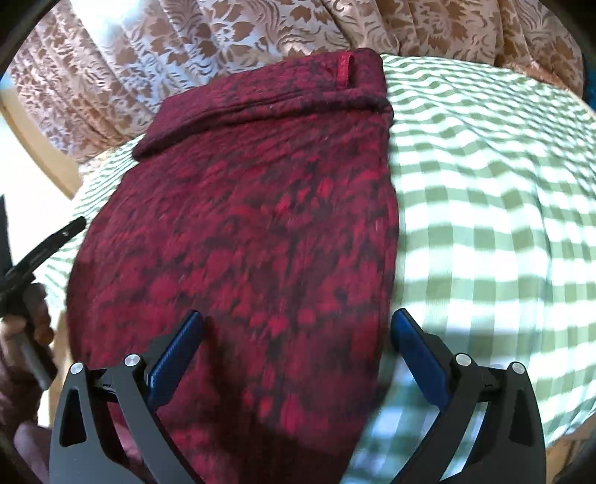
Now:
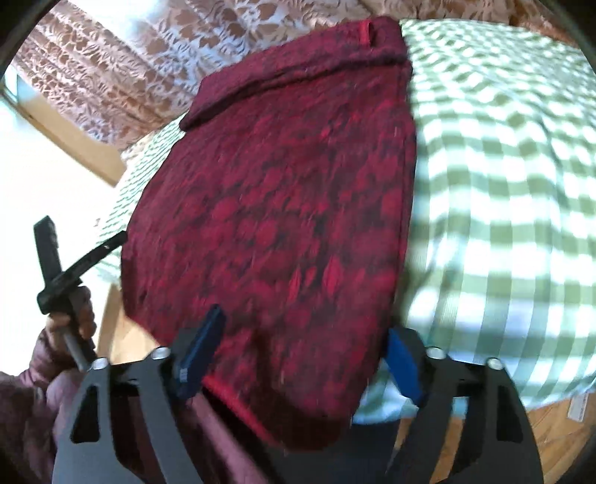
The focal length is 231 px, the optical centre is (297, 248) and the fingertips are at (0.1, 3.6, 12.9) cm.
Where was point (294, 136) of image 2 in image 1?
[253, 191]
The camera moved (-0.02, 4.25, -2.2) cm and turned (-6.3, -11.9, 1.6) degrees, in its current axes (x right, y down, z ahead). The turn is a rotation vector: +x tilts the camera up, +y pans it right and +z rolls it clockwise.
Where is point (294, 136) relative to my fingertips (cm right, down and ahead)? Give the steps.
Match in image 1: (253, 191)
Lens distortion: too large to triangulate
Depth ~ 17.1 cm
Right of the camera ~ -0.3 cm
Down from the camera ~ -9.0 cm
From the fingertips = (right, down, depth) - fingertips = (-0.3, -9.0, 17.1) - (0.1, 3.6, 12.9) = (-0.4, -12.6, 4.2) cm
Between the fingers? no
